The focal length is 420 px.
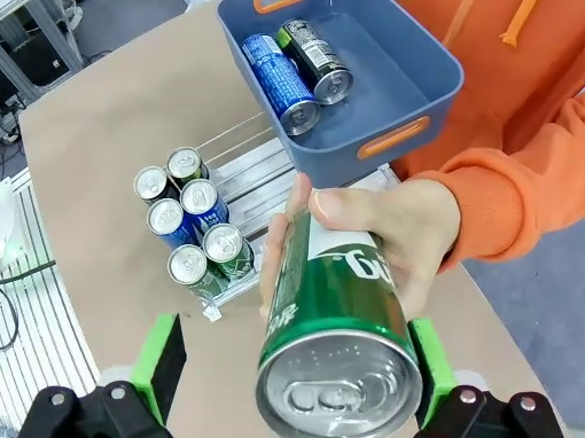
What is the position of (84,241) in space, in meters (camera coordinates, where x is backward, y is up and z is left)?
(-0.686, -0.042, 0.379)

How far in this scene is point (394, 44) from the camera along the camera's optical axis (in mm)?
464

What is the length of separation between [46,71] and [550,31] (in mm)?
2136

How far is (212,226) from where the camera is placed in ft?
1.897

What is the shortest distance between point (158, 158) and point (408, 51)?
0.488 meters

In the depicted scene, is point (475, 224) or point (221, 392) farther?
point (221, 392)

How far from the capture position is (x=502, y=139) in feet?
1.671

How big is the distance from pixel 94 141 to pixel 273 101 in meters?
0.504

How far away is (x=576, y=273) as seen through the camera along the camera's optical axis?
147.4 cm

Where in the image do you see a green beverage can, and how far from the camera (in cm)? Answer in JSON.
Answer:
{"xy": [338, 350], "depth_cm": 11.1}

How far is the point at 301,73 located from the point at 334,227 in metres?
0.323

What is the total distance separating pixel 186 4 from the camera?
2.065 m

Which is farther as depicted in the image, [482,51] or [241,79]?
[241,79]

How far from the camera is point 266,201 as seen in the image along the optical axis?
2.234 ft

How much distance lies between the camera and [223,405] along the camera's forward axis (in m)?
0.578

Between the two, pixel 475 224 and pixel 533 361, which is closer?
pixel 475 224

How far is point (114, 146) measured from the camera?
2.463 ft

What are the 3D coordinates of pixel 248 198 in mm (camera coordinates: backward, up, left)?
(-684, 33, 73)
